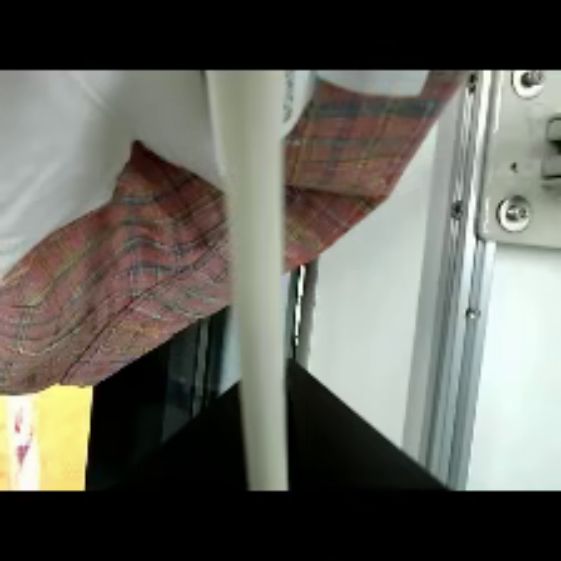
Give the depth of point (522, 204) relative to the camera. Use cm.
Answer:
32.5 cm
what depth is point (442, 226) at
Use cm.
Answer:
31.9 cm
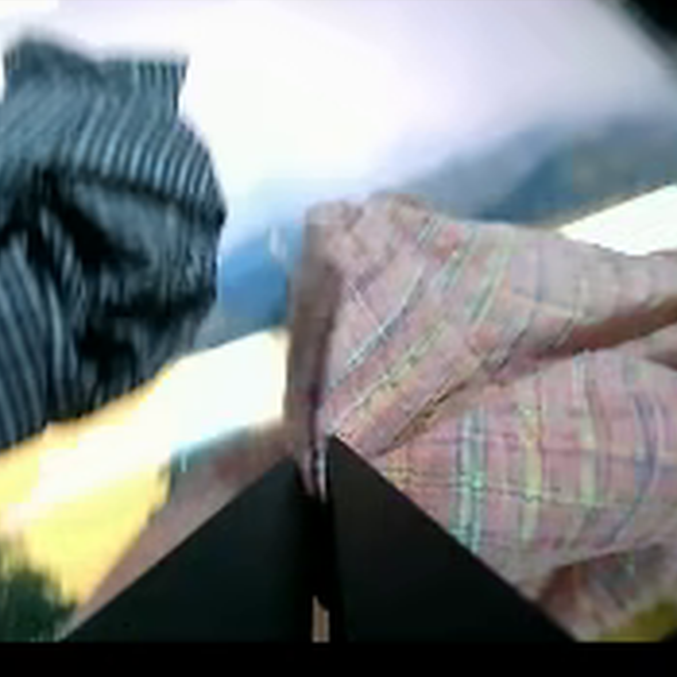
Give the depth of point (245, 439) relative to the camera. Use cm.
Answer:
62.8 cm
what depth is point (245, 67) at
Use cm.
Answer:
78.9 cm
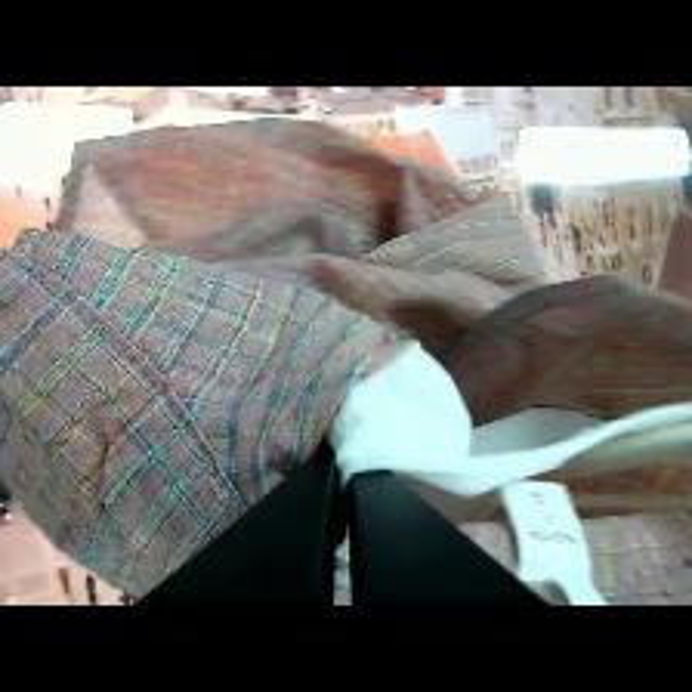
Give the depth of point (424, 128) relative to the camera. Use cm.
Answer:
50.5 cm
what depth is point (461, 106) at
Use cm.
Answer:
51.6 cm
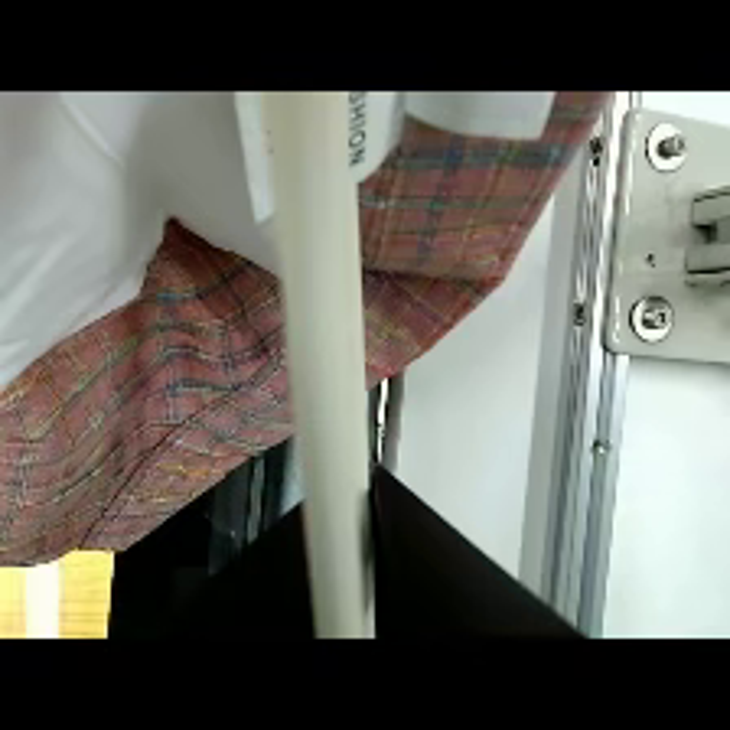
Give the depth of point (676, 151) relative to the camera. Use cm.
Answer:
32.0 cm
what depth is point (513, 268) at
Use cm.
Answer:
31.5 cm
